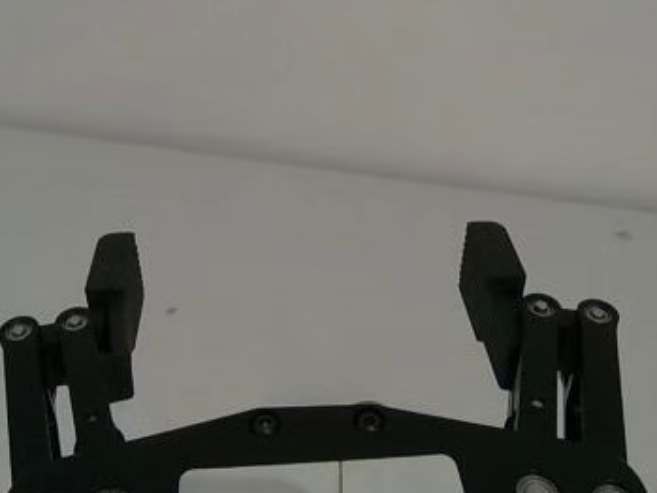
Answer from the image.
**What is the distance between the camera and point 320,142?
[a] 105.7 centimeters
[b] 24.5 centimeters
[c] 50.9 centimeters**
[c] 50.9 centimeters

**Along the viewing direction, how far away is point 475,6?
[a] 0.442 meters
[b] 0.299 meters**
[a] 0.442 meters

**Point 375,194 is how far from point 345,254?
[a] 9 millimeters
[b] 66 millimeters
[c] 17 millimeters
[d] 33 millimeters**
[b] 66 millimeters

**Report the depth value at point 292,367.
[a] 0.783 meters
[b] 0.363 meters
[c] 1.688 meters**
[b] 0.363 meters

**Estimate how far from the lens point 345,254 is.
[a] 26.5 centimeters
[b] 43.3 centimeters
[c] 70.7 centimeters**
[b] 43.3 centimeters

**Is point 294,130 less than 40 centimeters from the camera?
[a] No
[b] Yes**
[a] No

